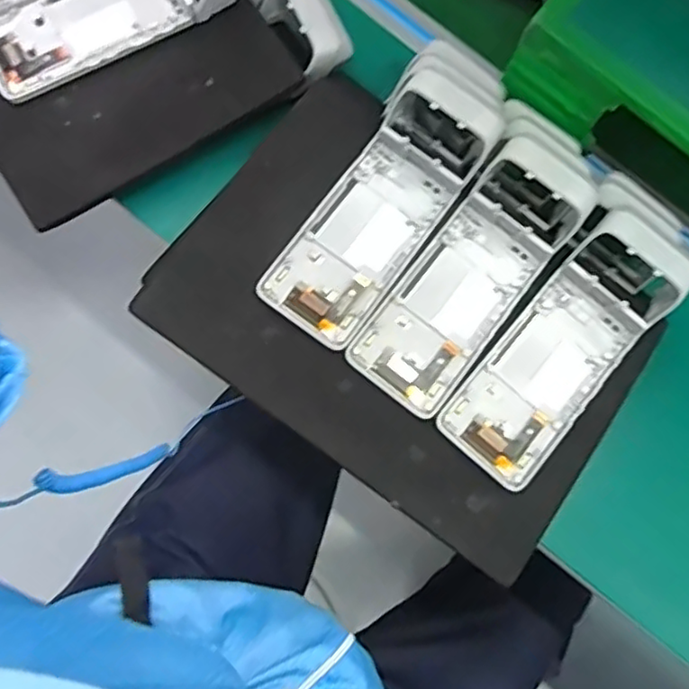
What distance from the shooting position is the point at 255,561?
2.147 feet

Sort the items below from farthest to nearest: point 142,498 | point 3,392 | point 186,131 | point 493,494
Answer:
point 142,498 → point 186,131 → point 493,494 → point 3,392

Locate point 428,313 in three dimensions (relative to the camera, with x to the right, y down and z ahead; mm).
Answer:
(64, -23, 490)

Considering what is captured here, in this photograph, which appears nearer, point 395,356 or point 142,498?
point 395,356

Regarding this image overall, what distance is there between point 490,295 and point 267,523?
1.098 feet

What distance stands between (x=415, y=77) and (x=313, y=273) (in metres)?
0.166

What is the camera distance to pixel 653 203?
0.538 m

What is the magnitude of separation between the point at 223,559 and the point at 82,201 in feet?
1.200

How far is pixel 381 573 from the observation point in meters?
1.114

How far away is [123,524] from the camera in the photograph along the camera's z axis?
630 mm

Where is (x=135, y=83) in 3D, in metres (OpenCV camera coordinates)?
(-0.169, -0.212, 0.520)

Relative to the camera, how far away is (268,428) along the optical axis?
65.2 centimetres

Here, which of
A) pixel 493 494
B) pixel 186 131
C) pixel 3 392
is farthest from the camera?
pixel 186 131

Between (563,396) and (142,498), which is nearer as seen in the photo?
(563,396)

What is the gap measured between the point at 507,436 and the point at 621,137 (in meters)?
0.328

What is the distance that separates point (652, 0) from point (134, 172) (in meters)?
0.439

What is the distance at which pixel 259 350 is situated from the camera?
477 mm

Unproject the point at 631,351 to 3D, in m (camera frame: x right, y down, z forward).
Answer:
(0.224, 0.006, 0.497)

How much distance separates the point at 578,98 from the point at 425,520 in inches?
14.54

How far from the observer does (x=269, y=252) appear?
48.3cm

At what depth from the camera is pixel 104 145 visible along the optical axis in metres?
0.510

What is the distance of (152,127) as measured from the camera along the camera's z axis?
0.515 m

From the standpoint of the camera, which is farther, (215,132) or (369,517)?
(369,517)
